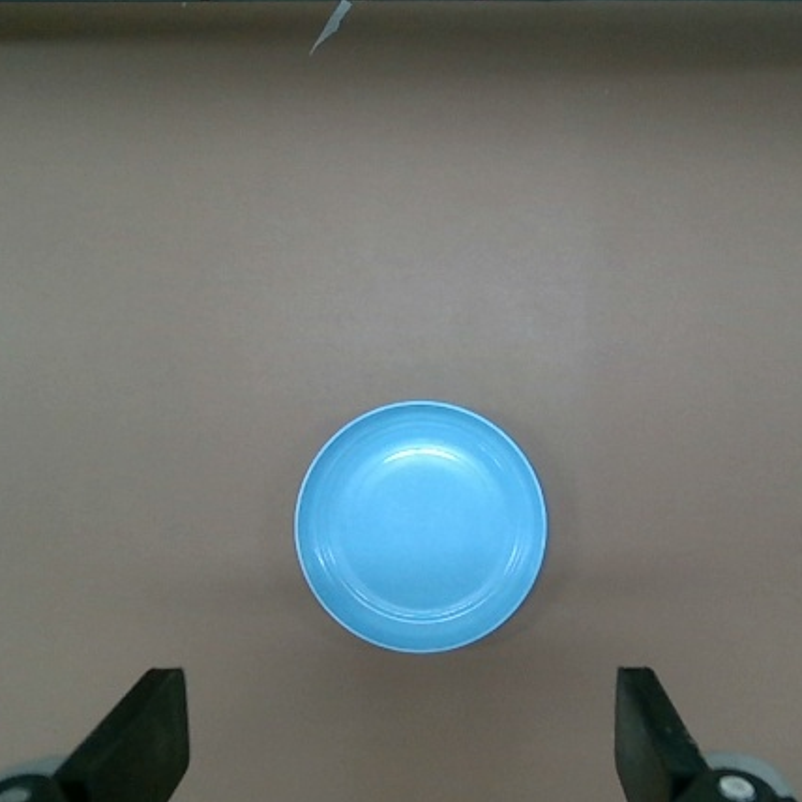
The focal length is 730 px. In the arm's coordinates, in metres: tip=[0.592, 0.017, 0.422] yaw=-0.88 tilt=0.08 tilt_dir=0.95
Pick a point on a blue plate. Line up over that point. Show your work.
Blue plate: at (420, 521)
Where the gripper would land: (449, 478)
Offset right in the image ≈ -0.023 m
Offset up in the image ≈ -0.034 m
Image right, in the arm's axes = (cos(yaw), sin(yaw)) = (cos(-0.88), sin(-0.88)) = (0.637, -0.771)
Image up, in the arm's axes = (-sin(yaw), cos(yaw)) = (0.771, 0.637)
Move = offset right × image right + offset up × image up = -0.023 × (0.637, -0.771) + (-0.034) × (0.771, 0.637) = (-0.041, -0.004) m
Target = tip + move = (0.592, 0.017) + (-0.041, -0.004) = (0.551, 0.013) m
Distance to move = √((-0.041)² + (-0.004)²) = 0.041 m
Lined up already (within 0.02 m)? 0.041 ≥ 0.02, so no
